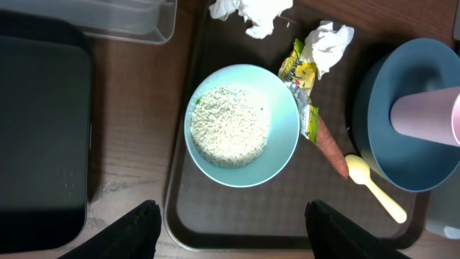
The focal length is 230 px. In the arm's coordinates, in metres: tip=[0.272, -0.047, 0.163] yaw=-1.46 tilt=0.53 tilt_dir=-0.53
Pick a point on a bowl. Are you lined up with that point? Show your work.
Bowl: pixel (246, 75)
Where the gripper would land: (179, 155)
Gap right in the picture ≈ 0.064 m
Gap up in the picture ≈ 0.083 m
Picture right, in the arm's axes = (cos(yaw), sin(yaw)) = (cos(-1.46), sin(-1.46)) = (0.111, -0.994)
Picture up, in the arm's axes = (-sin(yaw), cos(yaw)) = (0.994, 0.111)
Move = gap right × picture right + gap up × picture up = 0.064 × (0.111, -0.994) + 0.083 × (0.994, 0.111) = (0.090, -0.054) m
New position = tip + move = (0.272, -0.047) + (0.090, -0.054) = (0.362, -0.101) m
Length of the move = √(0.090² + (-0.054)²) = 0.105 m
Lined up (within 0.02 m)? 0.105 ≥ 0.02, so no
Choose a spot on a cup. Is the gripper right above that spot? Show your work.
Cup: pixel (425, 111)
Where the gripper would land: (179, 155)
Gap right in the picture ≈ 0.294 m
Gap up in the picture ≈ 0.052 m
Picture right, in the arm's axes = (cos(yaw), sin(yaw)) = (cos(-1.46), sin(-1.46)) = (0.111, -0.994)
Picture up, in the arm's axes = (-sin(yaw), cos(yaw)) = (0.994, 0.111)
Move = gap right × picture right + gap up × picture up = 0.294 × (0.111, -0.994) + 0.052 × (0.994, 0.111) = (0.084, -0.286) m
New position = tip + move = (0.272, -0.047) + (0.084, -0.286) = (0.356, -0.333) m
Length of the move = √(0.084² + (-0.286)²) = 0.298 m
Lined up (within 0.02 m)? 0.298 ≥ 0.02, so no
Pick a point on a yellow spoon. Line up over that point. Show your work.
Yellow spoon: pixel (358, 167)
Where the gripper would land: (179, 155)
Gap right in the picture ≈ 0.239 m
Gap up in the picture ≈ -0.025 m
Picture right, in the arm's axes = (cos(yaw), sin(yaw)) = (cos(-1.46), sin(-1.46)) = (0.111, -0.994)
Picture up, in the arm's axes = (-sin(yaw), cos(yaw)) = (0.994, 0.111)
Move = gap right × picture right + gap up × picture up = 0.239 × (0.111, -0.994) + (-0.025) × (0.994, 0.111) = (0.002, -0.240) m
New position = tip + move = (0.272, -0.047) + (0.002, -0.240) = (0.274, -0.287) m
Length of the move = √(0.002² + (-0.240)²) = 0.240 m
Lined up to begin with (within 0.02 m)? 0.240 ≥ 0.02, so no
